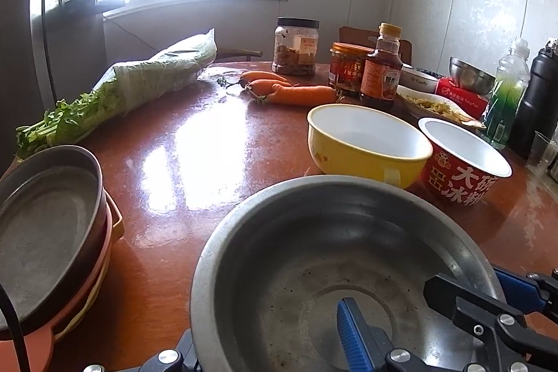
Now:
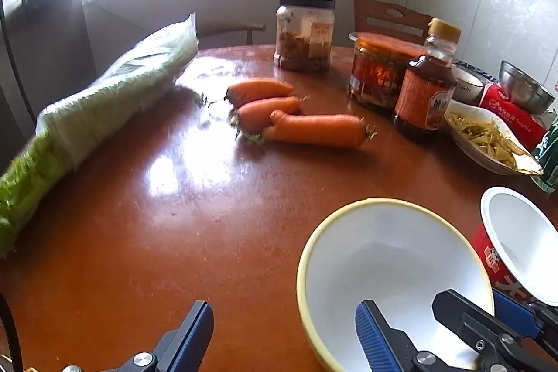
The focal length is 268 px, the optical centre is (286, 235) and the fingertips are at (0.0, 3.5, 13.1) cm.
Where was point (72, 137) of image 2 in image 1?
[131, 87]
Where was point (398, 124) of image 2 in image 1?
[363, 100]
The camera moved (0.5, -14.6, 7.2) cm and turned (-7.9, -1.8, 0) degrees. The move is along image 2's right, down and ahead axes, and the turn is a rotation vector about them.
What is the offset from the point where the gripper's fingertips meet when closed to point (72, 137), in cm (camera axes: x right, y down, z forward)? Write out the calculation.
Match in image 1: (131, 87)
Lens distortion: too large to triangulate
Estimated depth ≈ 18.8 cm
Right of the camera ≈ -21.2 cm
Down from the camera ≈ -9.7 cm
Offset = (right, down, depth) - fingertips = (-21.2, -9.7, 18.8) - (0.0, 3.5, 13.1) = (-21.2, -13.2, 5.7) cm
Would closing now pinch that exact spot? no
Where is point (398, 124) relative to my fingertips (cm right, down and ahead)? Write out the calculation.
Match in image 1: (363, 100)
Lens distortion: too large to triangulate
Estimated depth ≈ 28.3 cm
Right of the camera ≈ 13.4 cm
Down from the camera ≈ -13.3 cm
Offset = (right, down, depth) - fingertips = (13.4, -13.3, 28.3) - (0.0, 3.5, 13.1) = (13.4, -16.8, 15.2) cm
Would closing now pinch that exact spot? no
